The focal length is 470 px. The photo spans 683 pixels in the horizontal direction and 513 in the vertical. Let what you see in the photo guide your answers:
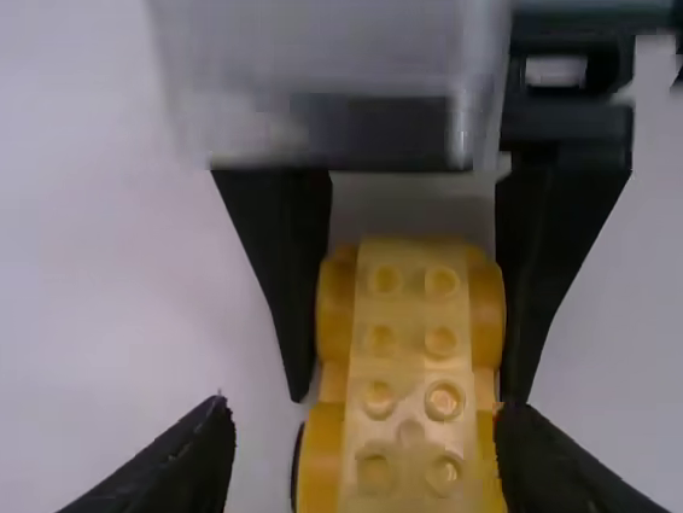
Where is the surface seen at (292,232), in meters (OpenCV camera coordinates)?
(-0.012, -0.006, 0.121)

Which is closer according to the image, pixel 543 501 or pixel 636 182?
pixel 543 501

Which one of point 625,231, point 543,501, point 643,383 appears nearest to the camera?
point 543,501

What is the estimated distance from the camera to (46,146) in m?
0.218

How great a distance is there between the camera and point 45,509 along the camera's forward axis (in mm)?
150

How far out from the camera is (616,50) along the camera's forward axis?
0.328 feet

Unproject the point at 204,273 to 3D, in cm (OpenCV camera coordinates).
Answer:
(-5.2, 0.6, 18.2)

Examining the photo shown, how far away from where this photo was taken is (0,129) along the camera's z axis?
0.225 meters

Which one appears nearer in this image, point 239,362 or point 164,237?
point 239,362

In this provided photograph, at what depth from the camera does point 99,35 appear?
0.819ft

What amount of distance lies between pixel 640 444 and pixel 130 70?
0.266 m

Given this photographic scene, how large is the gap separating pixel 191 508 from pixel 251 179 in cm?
6.9

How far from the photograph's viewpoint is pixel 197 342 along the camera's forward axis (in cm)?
17.0

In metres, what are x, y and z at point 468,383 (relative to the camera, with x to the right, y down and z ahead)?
(0.032, 0.031, 0.116)

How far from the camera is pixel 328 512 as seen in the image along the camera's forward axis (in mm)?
113

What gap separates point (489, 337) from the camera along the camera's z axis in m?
0.126

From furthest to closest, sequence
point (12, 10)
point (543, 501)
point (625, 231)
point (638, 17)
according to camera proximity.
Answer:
point (12, 10) → point (625, 231) → point (638, 17) → point (543, 501)

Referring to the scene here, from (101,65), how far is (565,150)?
230mm

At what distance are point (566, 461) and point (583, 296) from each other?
0.375 ft

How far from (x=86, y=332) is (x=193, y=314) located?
4.0 cm

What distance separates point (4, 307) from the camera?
0.183 metres

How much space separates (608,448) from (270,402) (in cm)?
10.8

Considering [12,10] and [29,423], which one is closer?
[29,423]
